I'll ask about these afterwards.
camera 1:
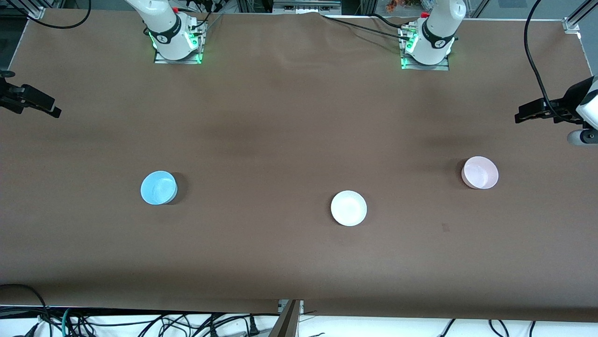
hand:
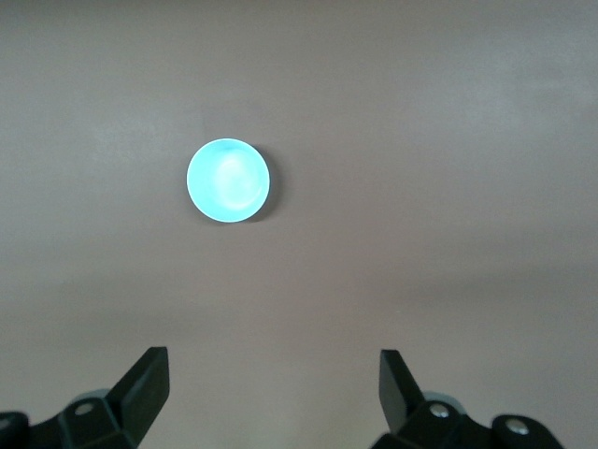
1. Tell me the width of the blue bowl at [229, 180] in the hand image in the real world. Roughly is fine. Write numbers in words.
twelve centimetres
